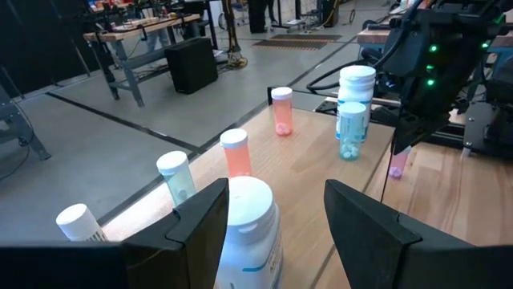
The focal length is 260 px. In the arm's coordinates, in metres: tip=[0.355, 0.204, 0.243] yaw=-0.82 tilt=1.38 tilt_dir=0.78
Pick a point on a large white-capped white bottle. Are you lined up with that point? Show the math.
Large white-capped white bottle: pixel (250, 221)
Spot straight below the gripper: below the picture
Gap right in the picture ≈ -0.017 m
Gap up in the picture ≈ 0.011 m
Picture right, in the arm's axes = (cos(yaw), sin(yaw)) = (cos(-0.82), sin(-0.82)) = (0.682, -0.731)
Picture up, in the arm's axes = (-sin(yaw), cos(yaw)) = (0.731, 0.682)
Move = gap right × picture right + gap up × picture up = -0.017 × (0.682, -0.731) + 0.011 × (0.731, 0.682) = (-0.004, 0.020) m
New position = tip + move = (0.355, 0.204) + (-0.004, 0.020) = (0.351, 0.224) m
Length of the move = √((-0.004)² + 0.020²) = 0.02040 m
Lined up (within 0.02 m)? 0.02040 ≥ 0.02, so no
